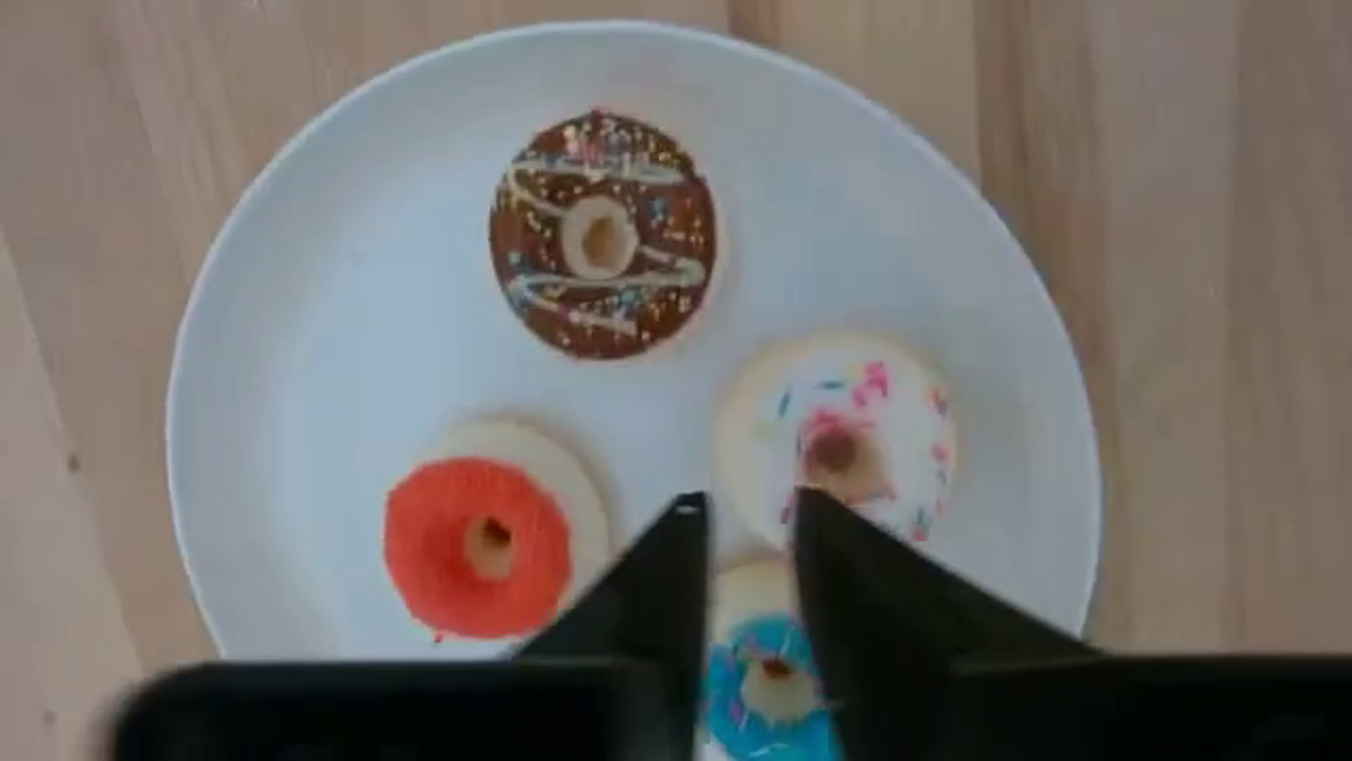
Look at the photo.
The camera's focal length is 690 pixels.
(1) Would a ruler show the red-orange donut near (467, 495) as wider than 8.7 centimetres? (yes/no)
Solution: no
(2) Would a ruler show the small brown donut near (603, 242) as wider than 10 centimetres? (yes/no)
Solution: no
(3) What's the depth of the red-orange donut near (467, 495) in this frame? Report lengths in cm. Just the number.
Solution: 14.7
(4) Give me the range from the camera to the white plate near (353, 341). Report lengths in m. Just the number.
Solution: 0.153
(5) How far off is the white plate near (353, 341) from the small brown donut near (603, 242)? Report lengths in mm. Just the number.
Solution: 63
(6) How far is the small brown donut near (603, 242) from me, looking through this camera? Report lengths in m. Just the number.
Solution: 0.137
